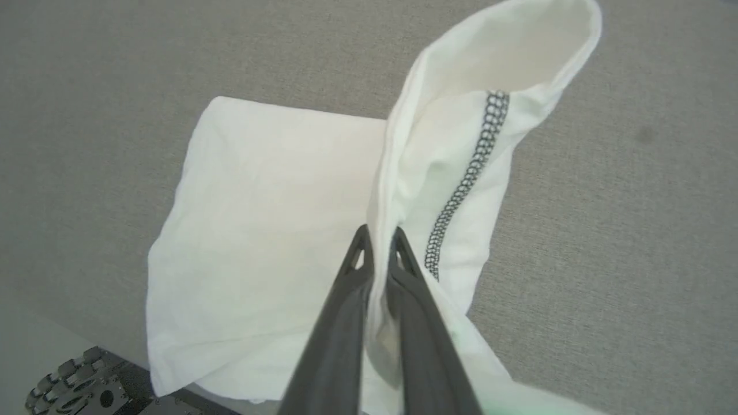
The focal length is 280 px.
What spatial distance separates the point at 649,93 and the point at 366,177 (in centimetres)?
24.1

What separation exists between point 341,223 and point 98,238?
0.714 feet

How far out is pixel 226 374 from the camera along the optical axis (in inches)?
8.27

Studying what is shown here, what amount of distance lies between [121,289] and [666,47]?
513 millimetres

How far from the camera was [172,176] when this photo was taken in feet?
0.788

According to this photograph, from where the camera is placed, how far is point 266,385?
20.0 centimetres

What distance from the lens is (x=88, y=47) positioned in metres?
0.298

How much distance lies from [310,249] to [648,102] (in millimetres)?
292

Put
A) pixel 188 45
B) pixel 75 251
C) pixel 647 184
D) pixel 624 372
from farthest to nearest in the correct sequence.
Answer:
1. pixel 188 45
2. pixel 75 251
3. pixel 647 184
4. pixel 624 372

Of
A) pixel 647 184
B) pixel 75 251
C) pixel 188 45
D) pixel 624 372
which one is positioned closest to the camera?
pixel 624 372

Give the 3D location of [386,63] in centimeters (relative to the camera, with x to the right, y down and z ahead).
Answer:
(1.5, -12.5, 24.5)

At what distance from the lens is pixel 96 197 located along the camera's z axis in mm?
248

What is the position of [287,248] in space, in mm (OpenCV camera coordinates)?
(-61, 31, 215)

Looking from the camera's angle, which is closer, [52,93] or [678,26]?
[678,26]

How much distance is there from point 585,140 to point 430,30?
0.158m

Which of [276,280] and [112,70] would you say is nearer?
[276,280]

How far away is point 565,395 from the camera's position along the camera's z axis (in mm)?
177

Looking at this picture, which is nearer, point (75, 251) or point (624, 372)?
point (624, 372)

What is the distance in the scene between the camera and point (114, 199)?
0.802 ft

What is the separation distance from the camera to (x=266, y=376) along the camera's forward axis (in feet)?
0.657

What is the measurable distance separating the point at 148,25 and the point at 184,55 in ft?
0.249

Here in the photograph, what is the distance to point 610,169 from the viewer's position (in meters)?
0.205

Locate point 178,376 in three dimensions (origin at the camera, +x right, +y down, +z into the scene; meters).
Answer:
(-0.151, 0.134, 0.220)
